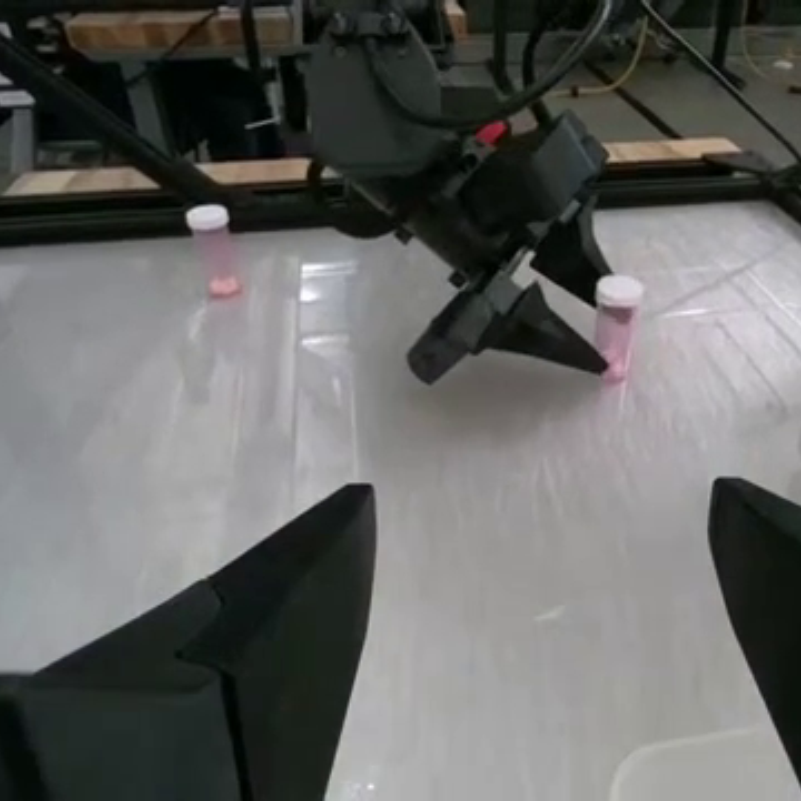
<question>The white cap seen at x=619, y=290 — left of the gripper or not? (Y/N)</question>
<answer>N</answer>
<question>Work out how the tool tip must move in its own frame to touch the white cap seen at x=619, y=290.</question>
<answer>6.3 cm to the right / 3.3 cm down / 31.6 cm forward</answer>
